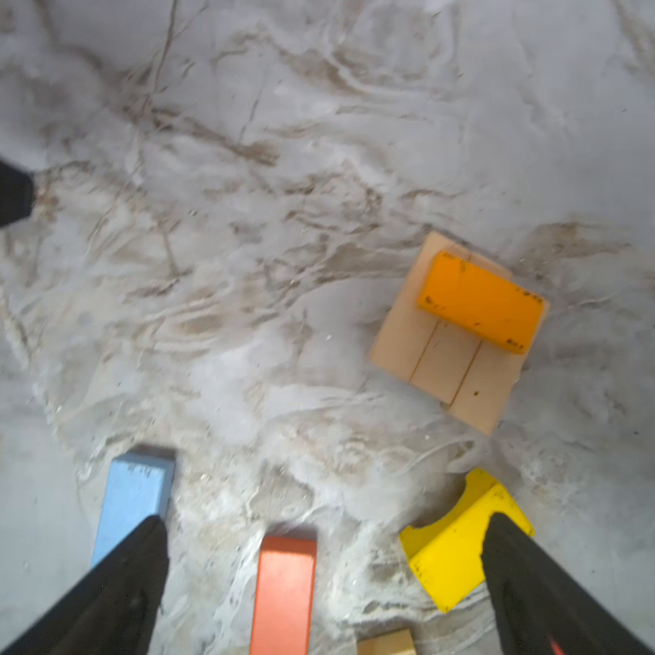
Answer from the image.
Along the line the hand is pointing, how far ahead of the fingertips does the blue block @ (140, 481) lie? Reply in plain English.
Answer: For the fingertips to be even with the blue block @ (140, 481), the arm must advance 7.7 centimetres.
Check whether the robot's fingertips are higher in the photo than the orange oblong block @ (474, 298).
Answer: No.
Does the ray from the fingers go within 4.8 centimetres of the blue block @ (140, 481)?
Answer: no
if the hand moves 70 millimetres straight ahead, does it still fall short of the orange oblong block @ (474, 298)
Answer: yes
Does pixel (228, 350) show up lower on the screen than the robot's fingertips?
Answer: No.
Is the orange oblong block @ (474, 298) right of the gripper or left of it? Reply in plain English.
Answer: Measured against the claw, the orange oblong block @ (474, 298) lies right.
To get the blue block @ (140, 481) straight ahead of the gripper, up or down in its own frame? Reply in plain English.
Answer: In gripper coordinates, the vertical direction toward the blue block @ (140, 481) is down.
